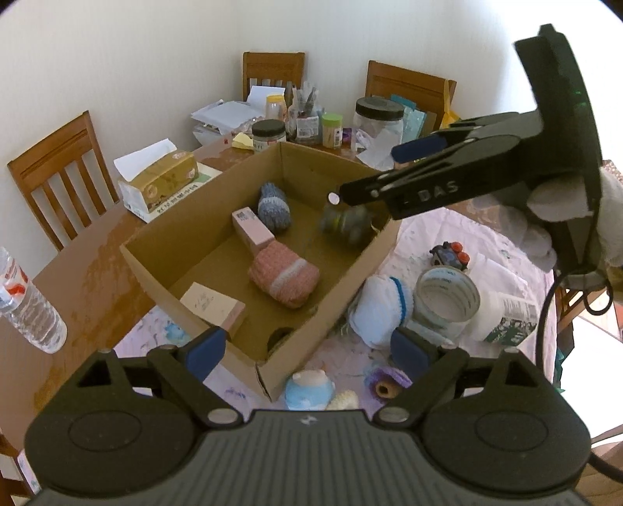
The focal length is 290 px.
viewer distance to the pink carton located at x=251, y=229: 38.7 cm.
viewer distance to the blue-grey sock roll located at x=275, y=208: 39.6 cm.
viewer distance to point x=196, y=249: 38.1 cm.
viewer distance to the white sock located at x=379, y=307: 29.9 cm.
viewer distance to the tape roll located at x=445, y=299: 35.4 cm.
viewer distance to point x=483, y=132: 15.2 cm.
